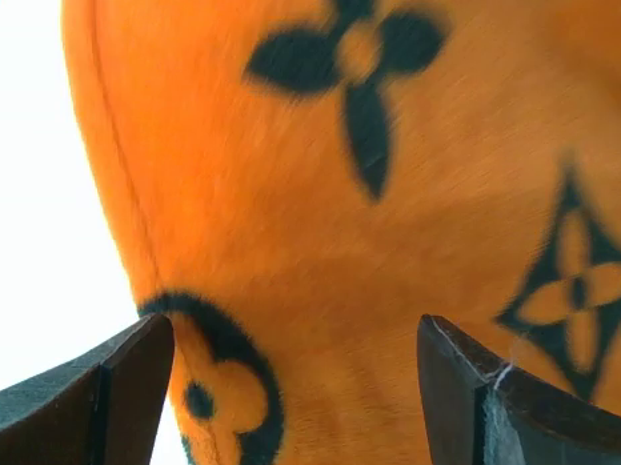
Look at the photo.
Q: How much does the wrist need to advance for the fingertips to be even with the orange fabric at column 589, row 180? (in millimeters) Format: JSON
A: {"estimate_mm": 35}
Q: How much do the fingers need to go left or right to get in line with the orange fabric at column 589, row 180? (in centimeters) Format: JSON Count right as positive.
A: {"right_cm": 8.3}
